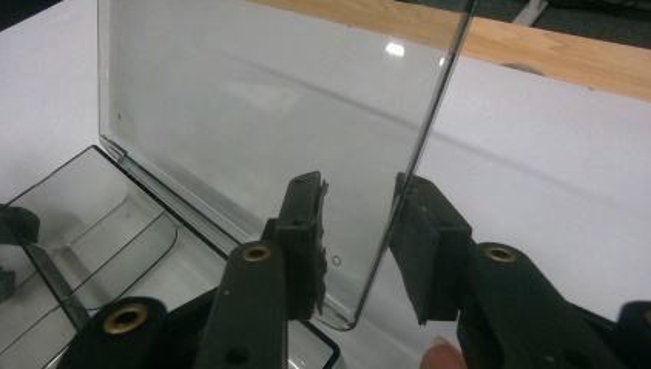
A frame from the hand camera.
Query: dist the point at [480, 147] to the point at [483, 111]? Report lengths in m. Roughly is fine.
Result: 0.03 m.
Query: How far is it from the point at [443, 135] over to the point at [531, 50]? Report lengths in m. Roughly is fine.
Result: 0.15 m.
Query: The point at [593, 210] or the point at [443, 135]: which one is farther away from the camera?
Result: The point at [443, 135].
Query: Estimate the camera's range to the point at [531, 50]. Report lengths in m. Roughly is fine.
Result: 0.30 m.
Query: For this image, determine the depth of the point at [480, 147]. Report lengths in m. Roughly is fine.
Result: 0.21 m.
Query: Roughly how far is the point at [593, 210] from the point at [187, 275] in the actual scene? Report lengths in m. Roughly is fine.
Result: 0.22 m.
